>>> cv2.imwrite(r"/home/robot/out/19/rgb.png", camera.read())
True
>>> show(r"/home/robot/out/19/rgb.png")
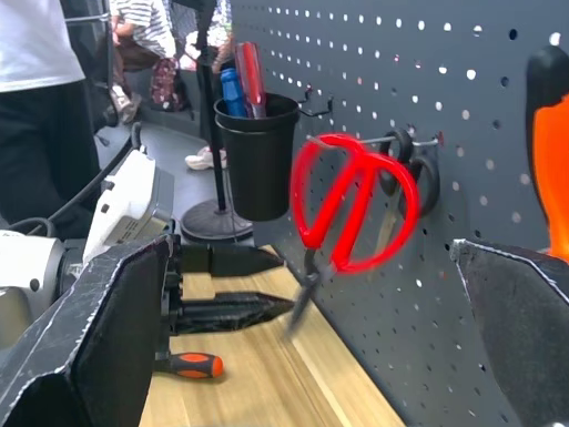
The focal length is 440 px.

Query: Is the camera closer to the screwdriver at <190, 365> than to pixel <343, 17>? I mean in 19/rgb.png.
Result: nope
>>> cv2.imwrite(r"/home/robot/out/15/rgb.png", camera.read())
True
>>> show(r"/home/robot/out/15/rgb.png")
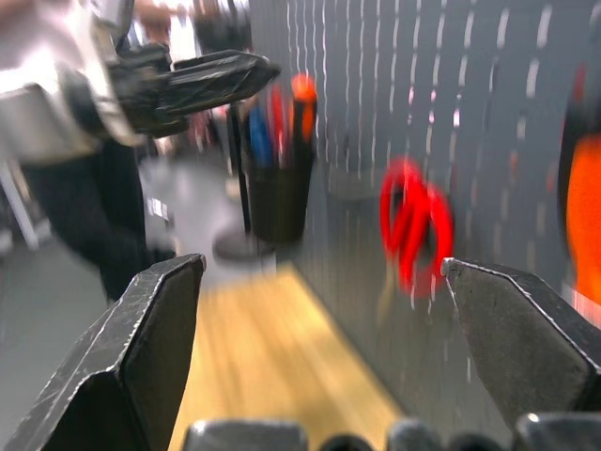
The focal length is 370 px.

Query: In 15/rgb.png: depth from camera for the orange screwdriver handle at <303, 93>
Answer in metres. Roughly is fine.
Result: Somewhere near 0.34 m.
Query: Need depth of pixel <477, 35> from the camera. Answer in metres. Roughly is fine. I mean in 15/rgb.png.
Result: Estimated at 0.22 m.
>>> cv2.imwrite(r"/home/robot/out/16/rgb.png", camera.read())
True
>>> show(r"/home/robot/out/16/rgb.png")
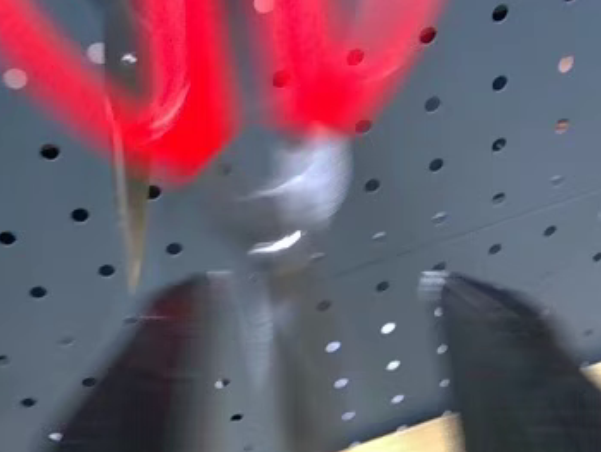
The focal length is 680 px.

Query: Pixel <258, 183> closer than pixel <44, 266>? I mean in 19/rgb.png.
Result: nope
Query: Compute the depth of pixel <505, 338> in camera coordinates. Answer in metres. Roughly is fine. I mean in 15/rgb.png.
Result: Approximately 0.08 m.
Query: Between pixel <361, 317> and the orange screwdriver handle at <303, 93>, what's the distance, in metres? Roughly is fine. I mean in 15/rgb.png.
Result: Approximately 0.27 m.
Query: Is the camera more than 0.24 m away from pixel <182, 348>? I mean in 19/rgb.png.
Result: yep
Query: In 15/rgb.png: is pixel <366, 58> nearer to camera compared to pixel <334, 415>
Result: yep
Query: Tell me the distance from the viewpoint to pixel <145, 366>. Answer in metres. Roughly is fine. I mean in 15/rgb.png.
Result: 0.06 m from the camera.
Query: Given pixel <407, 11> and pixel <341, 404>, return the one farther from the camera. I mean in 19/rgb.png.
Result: Pixel <341, 404> is the farther one.
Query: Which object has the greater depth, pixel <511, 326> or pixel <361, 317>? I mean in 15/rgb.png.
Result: Pixel <361, 317> is farther.
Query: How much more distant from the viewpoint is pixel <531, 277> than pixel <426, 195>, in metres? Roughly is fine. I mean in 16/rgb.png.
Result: Close to 0.04 m.
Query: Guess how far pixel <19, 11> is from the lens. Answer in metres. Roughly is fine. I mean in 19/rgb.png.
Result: I'd estimate 0.93 m.
